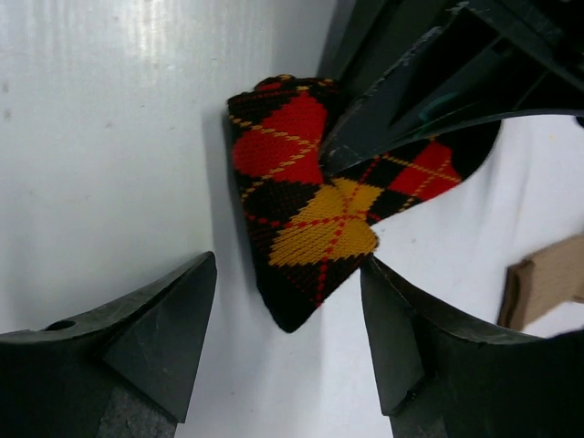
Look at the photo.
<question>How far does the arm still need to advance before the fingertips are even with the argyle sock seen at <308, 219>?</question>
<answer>Still 0.006 meters.</answer>
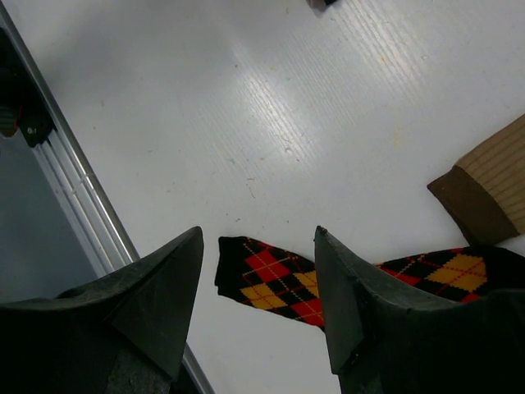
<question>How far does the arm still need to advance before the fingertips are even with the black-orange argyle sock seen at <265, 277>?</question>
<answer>Still 0.081 meters.</answer>
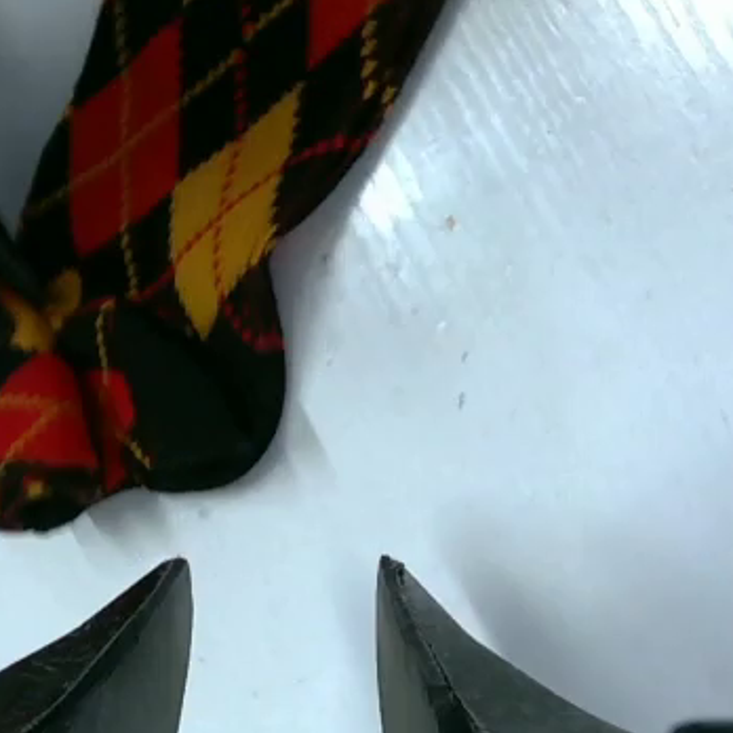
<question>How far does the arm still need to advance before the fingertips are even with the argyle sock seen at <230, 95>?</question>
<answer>Still 0.109 meters.</answer>
